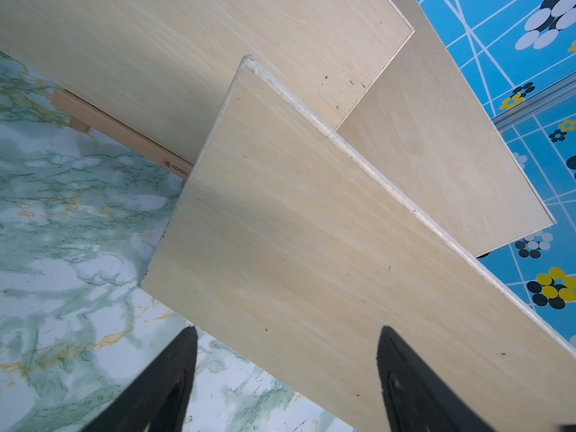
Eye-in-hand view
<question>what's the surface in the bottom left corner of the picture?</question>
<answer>a white and green marble-patterned surface</answer>
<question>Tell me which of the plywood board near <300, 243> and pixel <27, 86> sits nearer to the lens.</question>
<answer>plywood board near <300, 243></answer>
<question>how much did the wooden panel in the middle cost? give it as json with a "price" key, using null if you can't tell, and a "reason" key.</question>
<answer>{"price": null, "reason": "can't tell the price from a photo"}</answer>
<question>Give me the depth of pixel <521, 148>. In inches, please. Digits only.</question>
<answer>28.4</answer>
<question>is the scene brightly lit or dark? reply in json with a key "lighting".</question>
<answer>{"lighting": "brightly lit"}</answer>
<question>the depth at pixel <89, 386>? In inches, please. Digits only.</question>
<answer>10.1</answer>
